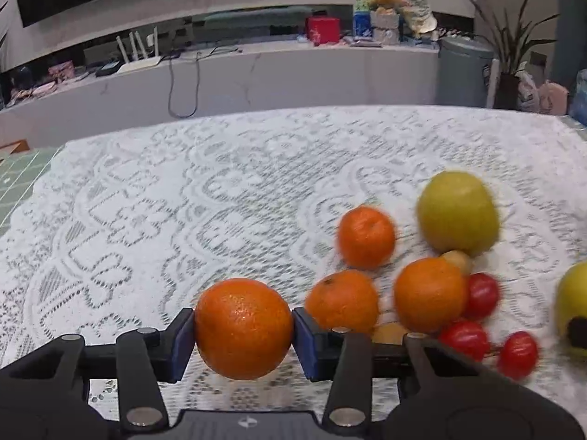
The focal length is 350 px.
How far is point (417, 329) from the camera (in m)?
0.183
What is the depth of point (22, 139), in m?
1.527
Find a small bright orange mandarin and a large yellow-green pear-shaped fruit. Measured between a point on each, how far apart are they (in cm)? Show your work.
Small bright orange mandarin: pixel (243, 326), depth ~ 13.1 cm
Large yellow-green pear-shaped fruit: pixel (457, 214), depth ~ 20.5 cm
Gap across the image ~ 15.3 cm
Depth gap = 20.5 - 13.1 = 7.4 cm
Straight-line distance = sqrt(gap across the image**2 + depth gap**2) = sqrt(15.3**2 + 7.4**2) = 17.0 cm
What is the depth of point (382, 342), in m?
0.170
